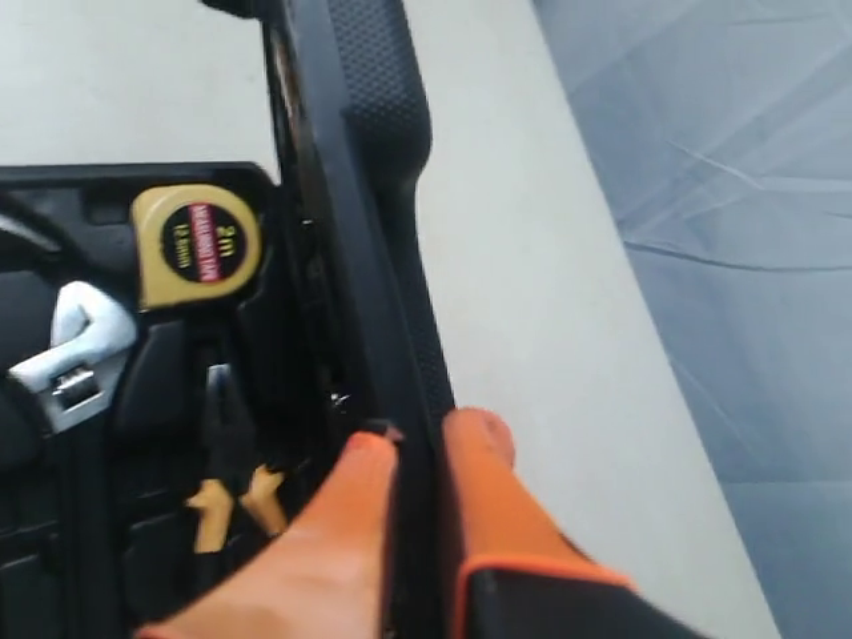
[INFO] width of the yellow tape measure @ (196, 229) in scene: 5 cm
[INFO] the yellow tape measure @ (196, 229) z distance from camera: 29 cm
